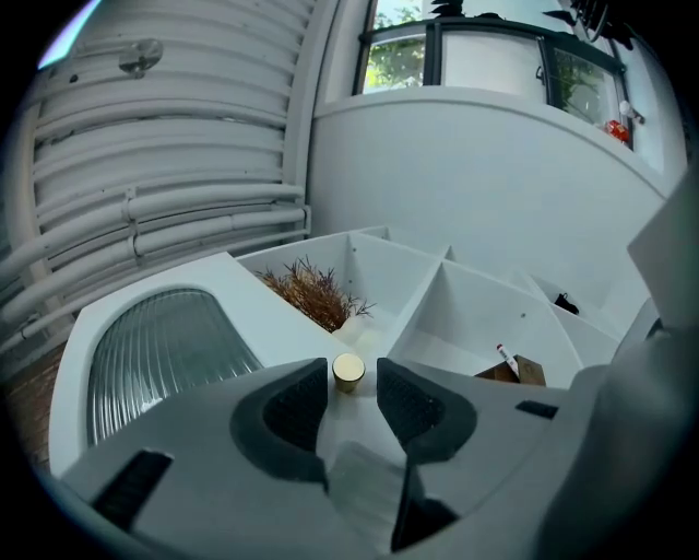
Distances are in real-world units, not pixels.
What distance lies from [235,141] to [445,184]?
4.433ft

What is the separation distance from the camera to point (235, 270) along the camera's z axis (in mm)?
219

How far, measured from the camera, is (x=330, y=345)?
134mm

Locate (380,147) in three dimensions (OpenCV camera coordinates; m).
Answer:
(0.166, -0.752, 0.807)

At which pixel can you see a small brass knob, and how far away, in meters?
[346,371], 0.096 meters

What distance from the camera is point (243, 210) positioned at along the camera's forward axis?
105.9 centimetres

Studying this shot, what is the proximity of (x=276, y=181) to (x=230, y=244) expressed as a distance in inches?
29.69

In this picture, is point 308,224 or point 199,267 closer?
point 199,267

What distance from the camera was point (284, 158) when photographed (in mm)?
1128

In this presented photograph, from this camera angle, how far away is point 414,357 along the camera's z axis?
1.387ft

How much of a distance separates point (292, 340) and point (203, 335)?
0.320 feet

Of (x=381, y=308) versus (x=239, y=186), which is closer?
(x=381, y=308)

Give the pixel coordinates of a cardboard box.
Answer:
(522,369)

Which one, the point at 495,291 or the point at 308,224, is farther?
the point at 308,224

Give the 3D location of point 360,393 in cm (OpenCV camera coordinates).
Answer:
(0.7, 8.4, 10.5)

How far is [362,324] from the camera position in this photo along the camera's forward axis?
264 millimetres

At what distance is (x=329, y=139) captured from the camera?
98.4cm

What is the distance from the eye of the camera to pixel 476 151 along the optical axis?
1.785ft

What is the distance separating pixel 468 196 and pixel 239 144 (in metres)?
1.45
